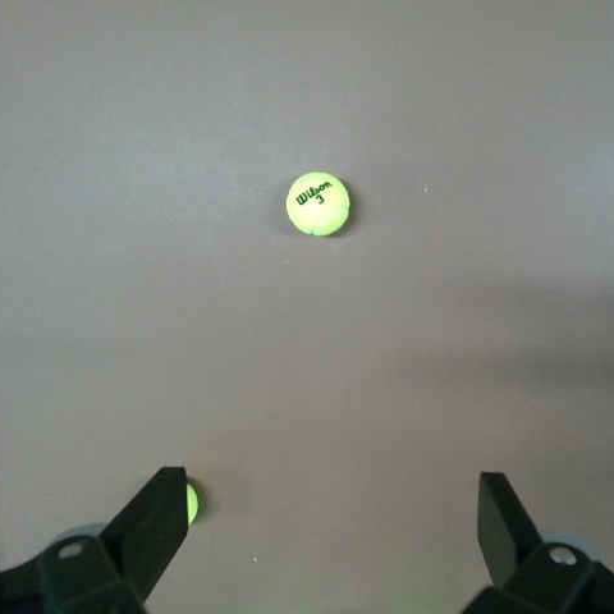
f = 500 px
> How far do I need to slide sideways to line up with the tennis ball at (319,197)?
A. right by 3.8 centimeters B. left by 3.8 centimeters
B
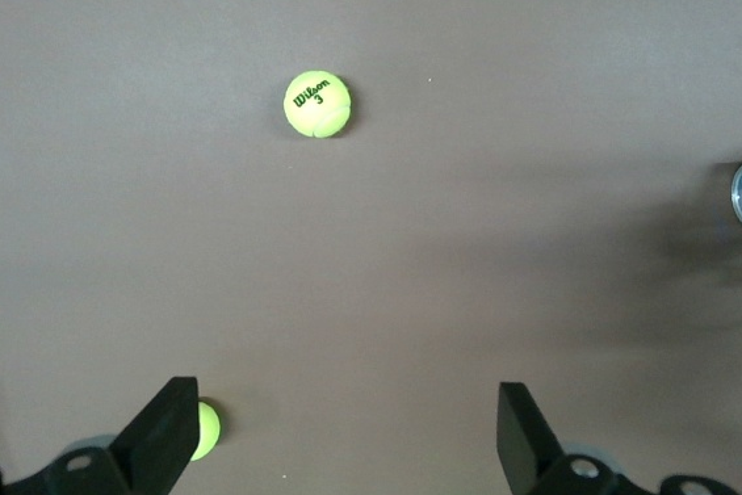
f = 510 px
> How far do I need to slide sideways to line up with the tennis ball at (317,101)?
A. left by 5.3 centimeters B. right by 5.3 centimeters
A
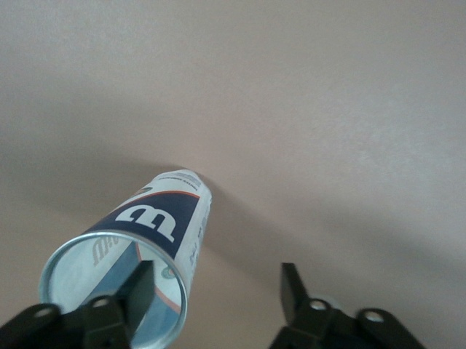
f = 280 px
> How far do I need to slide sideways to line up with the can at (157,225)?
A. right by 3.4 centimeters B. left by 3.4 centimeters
B
